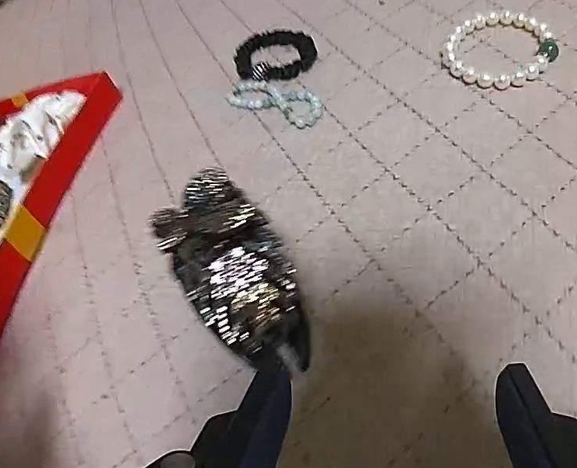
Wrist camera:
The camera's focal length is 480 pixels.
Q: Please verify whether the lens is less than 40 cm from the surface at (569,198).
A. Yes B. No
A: A. Yes
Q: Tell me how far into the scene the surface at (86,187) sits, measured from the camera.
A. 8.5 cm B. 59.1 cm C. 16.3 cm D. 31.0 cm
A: D. 31.0 cm
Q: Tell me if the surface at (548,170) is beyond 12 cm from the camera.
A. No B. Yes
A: B. Yes
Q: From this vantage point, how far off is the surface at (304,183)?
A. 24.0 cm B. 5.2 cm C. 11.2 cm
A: A. 24.0 cm
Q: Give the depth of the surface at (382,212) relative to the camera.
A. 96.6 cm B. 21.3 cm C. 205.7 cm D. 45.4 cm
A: B. 21.3 cm
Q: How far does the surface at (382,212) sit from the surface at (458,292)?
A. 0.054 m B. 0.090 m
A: A. 0.054 m
